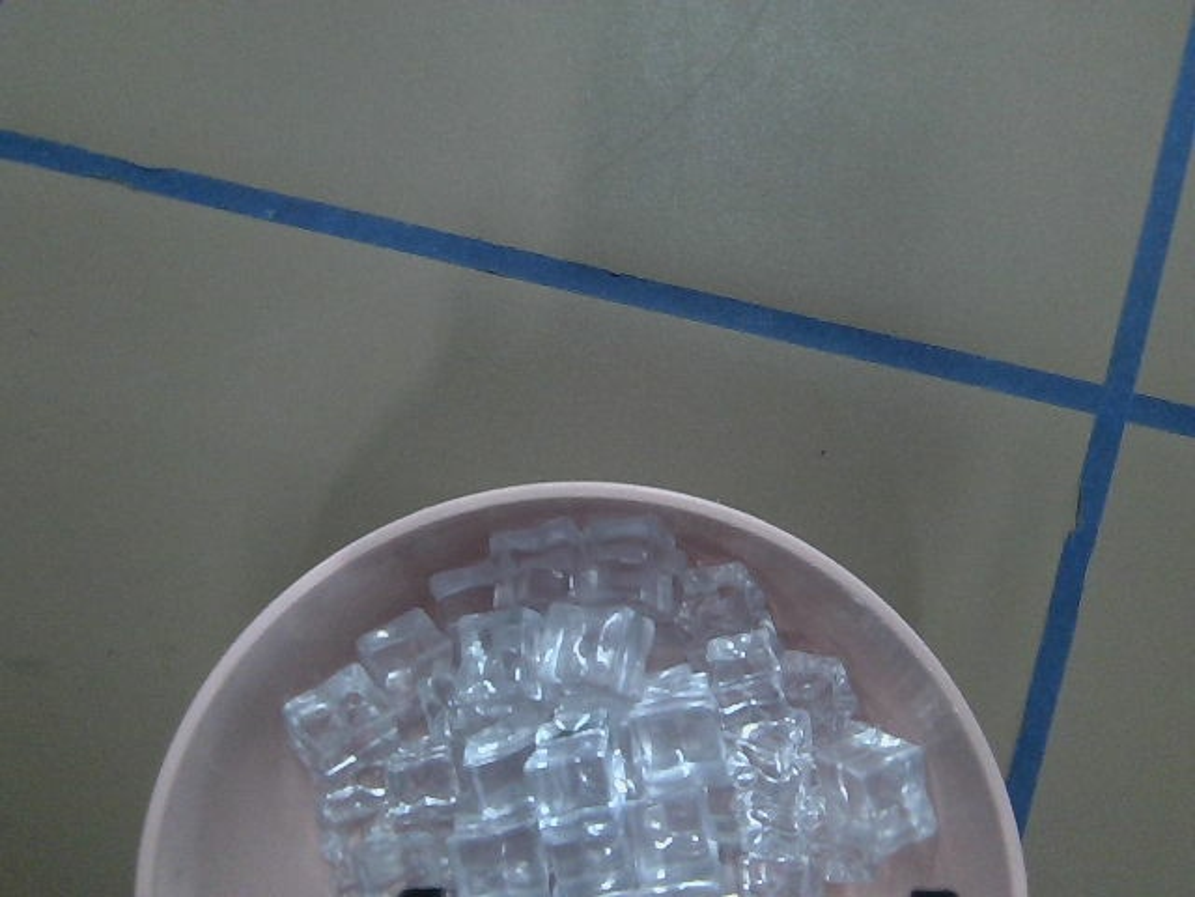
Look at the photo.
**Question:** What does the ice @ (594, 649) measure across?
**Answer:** 28 mm

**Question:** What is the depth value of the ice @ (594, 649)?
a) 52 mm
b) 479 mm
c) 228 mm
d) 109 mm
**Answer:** c)

